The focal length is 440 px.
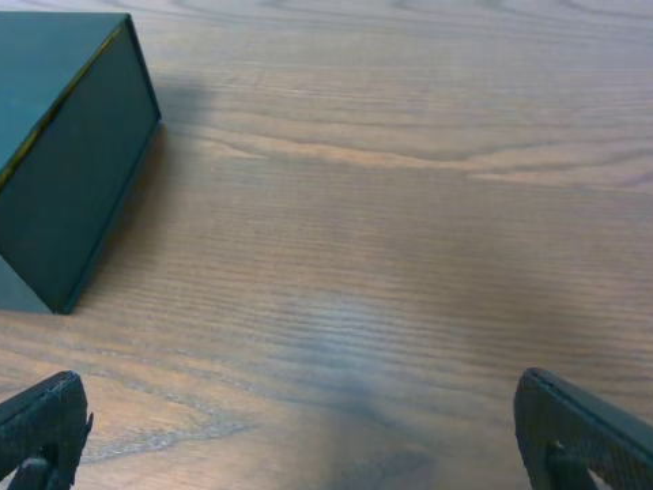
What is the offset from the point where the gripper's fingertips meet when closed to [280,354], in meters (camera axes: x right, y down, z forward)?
(-0.016, 0.021, 0.129)

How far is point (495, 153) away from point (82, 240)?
27.8 centimetres

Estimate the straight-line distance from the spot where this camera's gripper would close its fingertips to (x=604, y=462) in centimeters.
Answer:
5.5

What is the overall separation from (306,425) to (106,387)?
3.94 inches

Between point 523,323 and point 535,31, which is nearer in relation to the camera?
point 523,323

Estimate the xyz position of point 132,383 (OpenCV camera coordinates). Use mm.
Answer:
(-96, 68, 211)

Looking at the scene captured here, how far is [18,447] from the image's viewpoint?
2.78 inches

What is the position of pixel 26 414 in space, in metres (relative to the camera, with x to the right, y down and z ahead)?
(-0.052, 0.030, 0.073)

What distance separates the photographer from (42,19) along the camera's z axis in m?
0.262

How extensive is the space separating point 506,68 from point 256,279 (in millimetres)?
294

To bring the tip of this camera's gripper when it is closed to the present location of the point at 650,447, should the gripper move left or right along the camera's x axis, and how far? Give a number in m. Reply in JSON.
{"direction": "right", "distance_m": 0.054}

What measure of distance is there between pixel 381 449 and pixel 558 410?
0.133m

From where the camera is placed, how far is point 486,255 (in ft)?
0.873

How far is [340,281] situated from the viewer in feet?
0.826

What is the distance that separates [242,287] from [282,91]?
0.190 m

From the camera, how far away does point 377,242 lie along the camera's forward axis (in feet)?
0.882

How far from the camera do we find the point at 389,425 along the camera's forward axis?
0.205 meters

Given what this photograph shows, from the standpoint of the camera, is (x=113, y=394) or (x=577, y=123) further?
(x=577, y=123)

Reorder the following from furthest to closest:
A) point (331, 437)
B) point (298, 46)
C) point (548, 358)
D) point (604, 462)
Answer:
point (298, 46)
point (548, 358)
point (331, 437)
point (604, 462)

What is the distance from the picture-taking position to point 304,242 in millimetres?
267

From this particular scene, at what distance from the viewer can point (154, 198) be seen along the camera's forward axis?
0.943ft

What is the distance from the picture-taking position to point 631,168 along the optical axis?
314 mm

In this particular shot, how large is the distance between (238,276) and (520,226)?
0.174 metres

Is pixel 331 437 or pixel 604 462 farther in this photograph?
pixel 331 437

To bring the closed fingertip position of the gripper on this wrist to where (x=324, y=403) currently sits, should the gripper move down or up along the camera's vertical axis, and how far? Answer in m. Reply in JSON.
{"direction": "down", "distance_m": 0.041}

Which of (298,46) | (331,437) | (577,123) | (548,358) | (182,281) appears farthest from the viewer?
(298,46)

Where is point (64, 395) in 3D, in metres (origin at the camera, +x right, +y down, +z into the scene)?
(-0.052, 0.030, 0.084)
